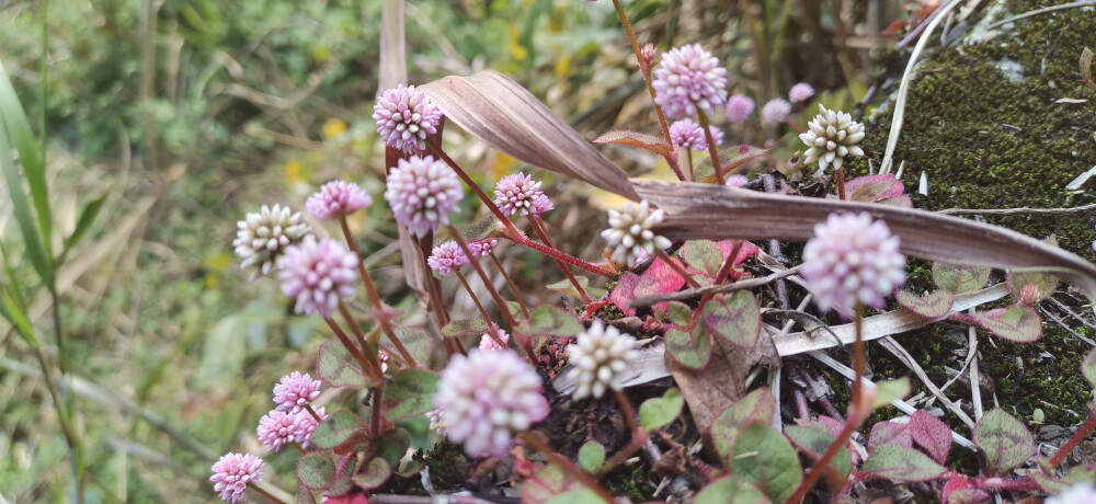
which one is more distant the reddish leaf near (635, 140) or the cluster of pink petals near (489, 400)
Tell me briefly.

The reddish leaf is the farther one.

I'm trying to figure out if the point at (423, 187) or the curled dry leaf near (524, 127) is closer to the camera. Which? Tell me briefly.

The point at (423, 187), it seems.

So is the pink flower cluster near (338, 199) further from the camera than 16 cm, would you say?

No.

Is the point at (1030, 146) nearer than 28 cm to the camera or not?

Yes.

Let me check the distance from the pink flower cluster near (338, 199) to the point at (971, 340). (in centimetres) Tell me briefly.

They're about 9.1 cm apart.

Tell me the distance from the viewpoint to the point at (971, 340). (in centimetres) Tell me briefly.

Around 12.1 cm.

